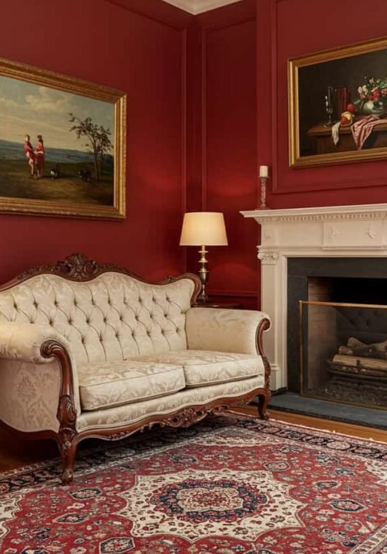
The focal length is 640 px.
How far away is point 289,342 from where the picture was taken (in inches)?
183

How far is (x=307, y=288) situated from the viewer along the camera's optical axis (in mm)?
4585

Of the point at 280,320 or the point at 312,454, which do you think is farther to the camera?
the point at 280,320

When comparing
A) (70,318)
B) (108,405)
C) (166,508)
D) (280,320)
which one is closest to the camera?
(166,508)

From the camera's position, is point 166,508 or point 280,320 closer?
point 166,508

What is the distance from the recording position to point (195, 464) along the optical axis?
3.11 meters

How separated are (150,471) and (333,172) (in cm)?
249

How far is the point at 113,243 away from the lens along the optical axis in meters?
4.74

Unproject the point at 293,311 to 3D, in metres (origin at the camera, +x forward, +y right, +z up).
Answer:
(4.65, 0.73, -0.25)

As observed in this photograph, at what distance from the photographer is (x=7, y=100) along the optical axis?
3.97 metres

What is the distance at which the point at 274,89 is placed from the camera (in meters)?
4.73

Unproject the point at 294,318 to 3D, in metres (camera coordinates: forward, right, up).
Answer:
(4.64, 0.74, -0.30)

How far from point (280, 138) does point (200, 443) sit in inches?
93.5

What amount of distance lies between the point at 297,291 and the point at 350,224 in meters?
0.65

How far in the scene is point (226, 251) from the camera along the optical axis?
17.1ft

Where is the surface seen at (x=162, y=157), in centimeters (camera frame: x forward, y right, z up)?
(516, -26, 97)

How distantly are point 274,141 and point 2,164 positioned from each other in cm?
198

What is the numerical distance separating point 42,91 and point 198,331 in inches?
73.9

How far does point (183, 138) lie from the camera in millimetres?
5341

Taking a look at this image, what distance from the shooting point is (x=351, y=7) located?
434 centimetres

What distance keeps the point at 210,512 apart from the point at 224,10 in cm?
416

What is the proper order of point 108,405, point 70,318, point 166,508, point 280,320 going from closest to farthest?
point 166,508 → point 108,405 → point 70,318 → point 280,320

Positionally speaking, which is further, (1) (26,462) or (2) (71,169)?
(2) (71,169)
